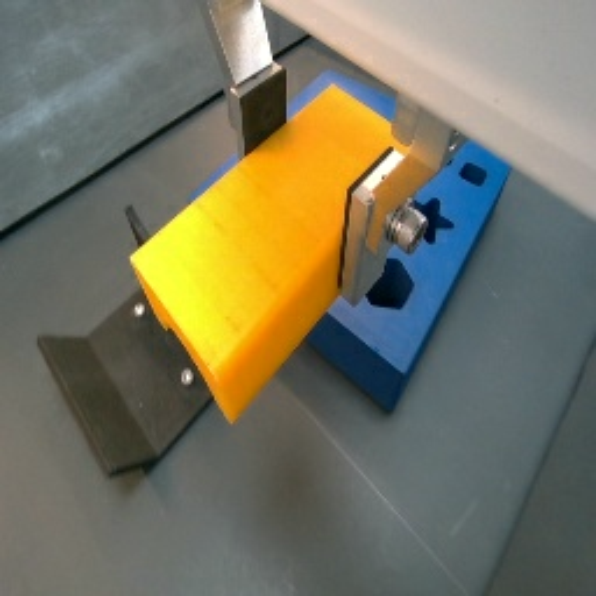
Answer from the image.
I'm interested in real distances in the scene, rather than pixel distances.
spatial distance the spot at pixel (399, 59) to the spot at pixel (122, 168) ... 45.2 centimeters
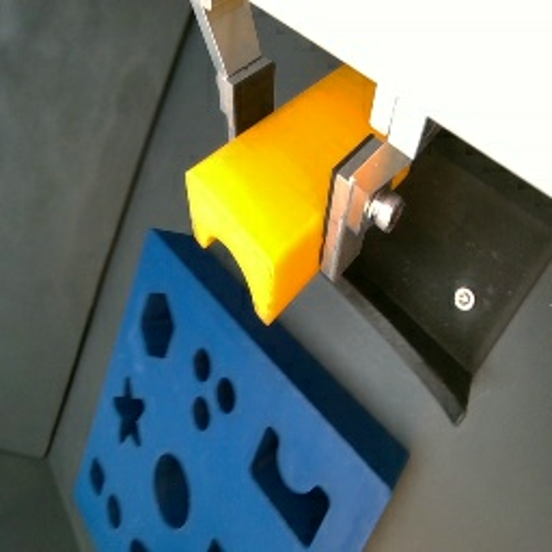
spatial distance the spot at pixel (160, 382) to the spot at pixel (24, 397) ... 28.5 centimeters
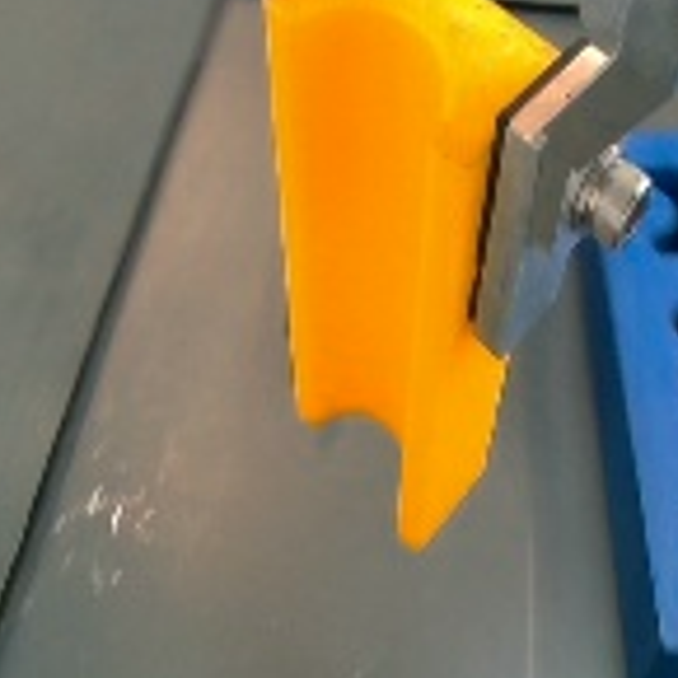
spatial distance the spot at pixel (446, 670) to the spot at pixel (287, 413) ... 13.3 centimeters
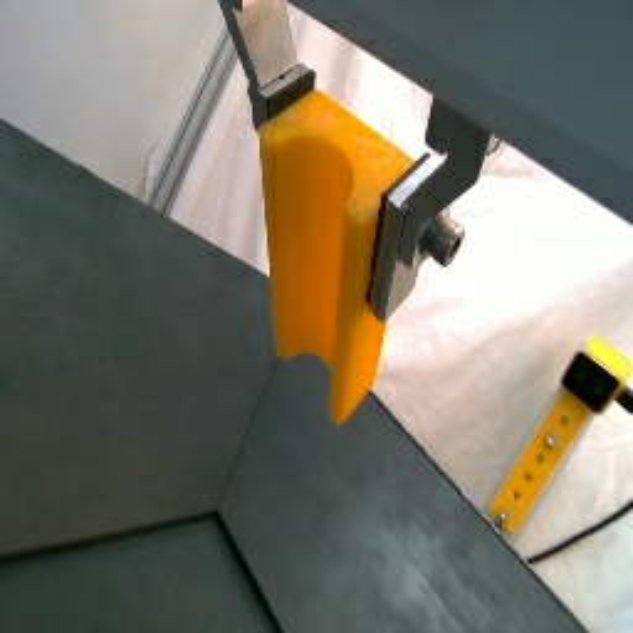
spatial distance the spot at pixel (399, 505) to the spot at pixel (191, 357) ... 23.3 centimeters
